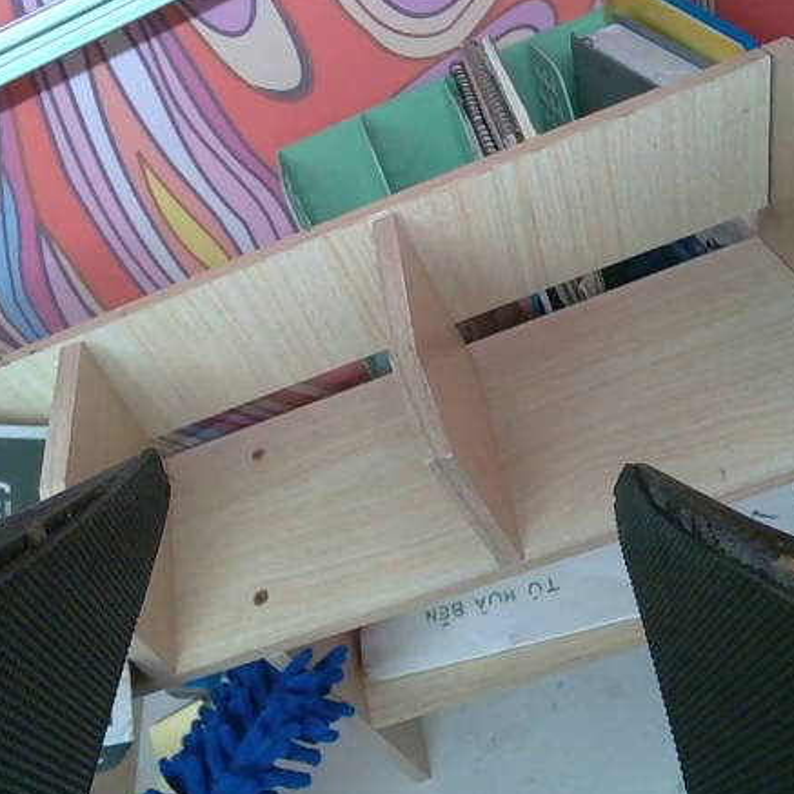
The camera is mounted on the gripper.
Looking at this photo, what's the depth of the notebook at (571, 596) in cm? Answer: Approximately 42.4 cm.
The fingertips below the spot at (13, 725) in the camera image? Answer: No.
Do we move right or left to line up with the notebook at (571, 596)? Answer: Right.
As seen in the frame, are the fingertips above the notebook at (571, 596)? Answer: Yes.
